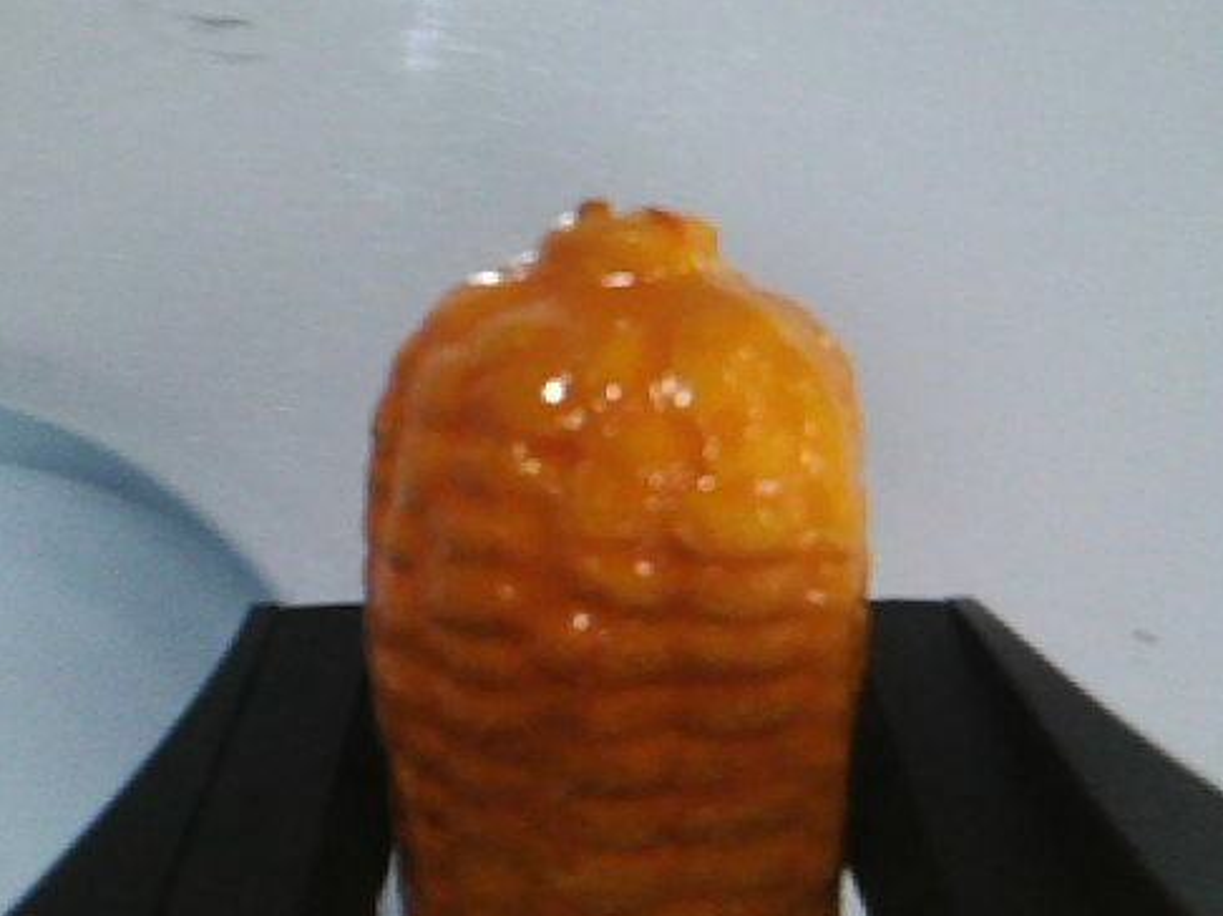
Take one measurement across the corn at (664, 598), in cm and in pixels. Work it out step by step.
Real size ≈ 3.9 cm
Edge pixels: (371, 598), (861, 598)
Size in pixels = 861 - 371 = 490 px
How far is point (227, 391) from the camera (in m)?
0.23
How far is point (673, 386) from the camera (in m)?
0.09
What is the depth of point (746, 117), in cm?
24.1
